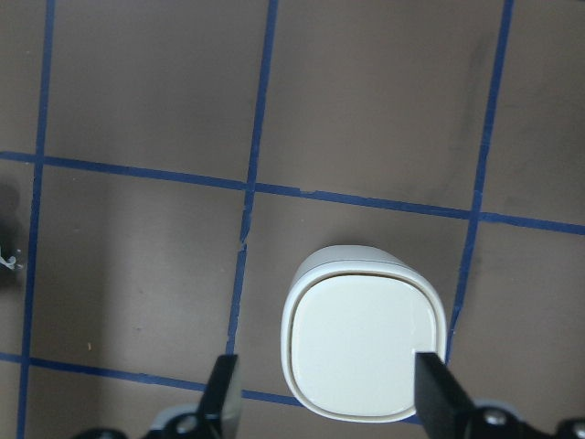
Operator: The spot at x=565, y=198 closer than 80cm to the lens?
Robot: yep
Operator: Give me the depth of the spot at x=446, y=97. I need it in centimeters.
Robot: 43.4cm
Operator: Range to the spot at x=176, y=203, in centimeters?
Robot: 46.5cm
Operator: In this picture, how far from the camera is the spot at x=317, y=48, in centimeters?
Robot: 43.6cm
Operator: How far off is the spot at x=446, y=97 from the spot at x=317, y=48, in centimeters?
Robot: 14.2cm
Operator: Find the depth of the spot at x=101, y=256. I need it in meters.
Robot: 0.478m
